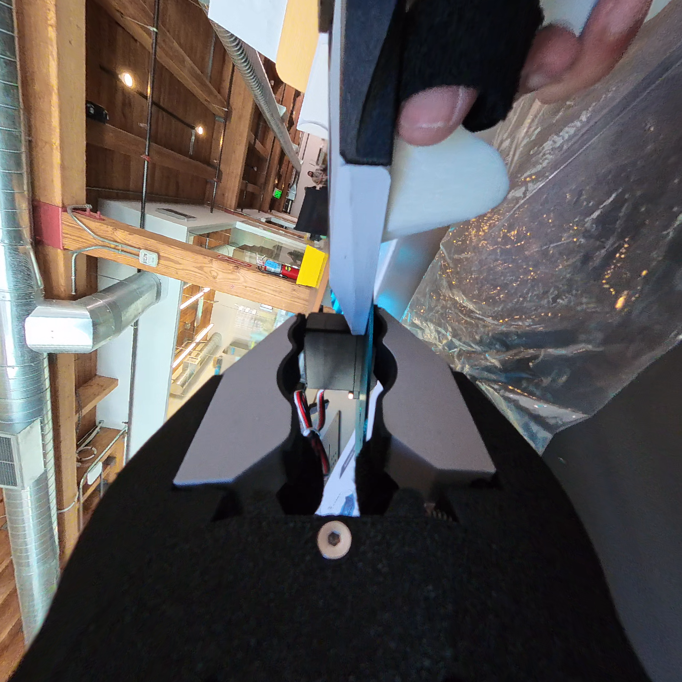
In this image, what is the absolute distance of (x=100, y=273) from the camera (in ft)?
12.382

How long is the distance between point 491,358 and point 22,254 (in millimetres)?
3129

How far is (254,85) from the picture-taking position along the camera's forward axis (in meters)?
4.992

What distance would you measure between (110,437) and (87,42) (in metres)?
5.070

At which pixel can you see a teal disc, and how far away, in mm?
(362,409), 133 mm

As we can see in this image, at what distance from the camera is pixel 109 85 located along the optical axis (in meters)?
3.276

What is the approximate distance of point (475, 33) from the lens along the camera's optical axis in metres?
0.067

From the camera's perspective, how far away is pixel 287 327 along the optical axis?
4.76 inches

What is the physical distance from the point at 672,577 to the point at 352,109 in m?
0.142

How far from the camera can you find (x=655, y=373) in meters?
0.084

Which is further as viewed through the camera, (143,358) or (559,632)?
(143,358)

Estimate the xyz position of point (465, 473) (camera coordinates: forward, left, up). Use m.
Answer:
(0.064, -0.028, -0.030)

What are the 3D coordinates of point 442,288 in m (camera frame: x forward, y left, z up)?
(0.220, -0.078, 0.040)

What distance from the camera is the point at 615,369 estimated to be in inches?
3.72

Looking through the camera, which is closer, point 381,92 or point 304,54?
point 381,92

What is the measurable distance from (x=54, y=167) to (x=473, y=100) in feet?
10.737

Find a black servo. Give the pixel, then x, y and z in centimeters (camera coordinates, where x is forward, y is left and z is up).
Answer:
(332, 361), at (14.7, 0.4, -1.1)

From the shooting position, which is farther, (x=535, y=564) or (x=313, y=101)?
(x=313, y=101)

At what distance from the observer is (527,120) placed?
17.6 centimetres
